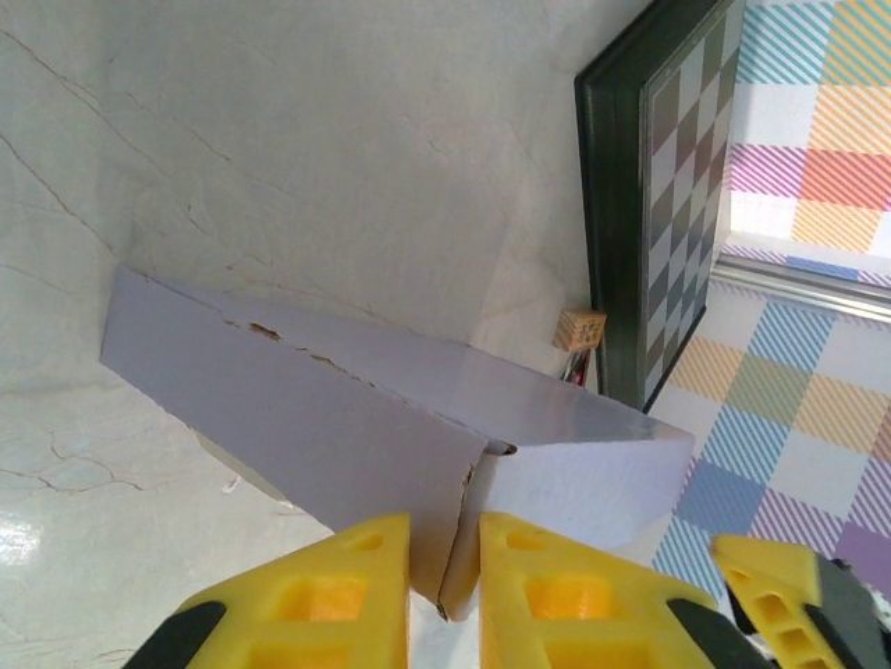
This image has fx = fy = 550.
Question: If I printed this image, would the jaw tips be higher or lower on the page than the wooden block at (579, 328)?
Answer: lower

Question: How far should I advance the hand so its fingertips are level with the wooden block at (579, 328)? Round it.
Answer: 0.31 m

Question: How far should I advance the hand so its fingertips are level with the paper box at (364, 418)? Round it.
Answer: 0.02 m

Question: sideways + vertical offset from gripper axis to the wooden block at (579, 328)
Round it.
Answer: right 0.11 m / down 0.10 m

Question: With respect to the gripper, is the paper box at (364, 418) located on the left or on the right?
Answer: left

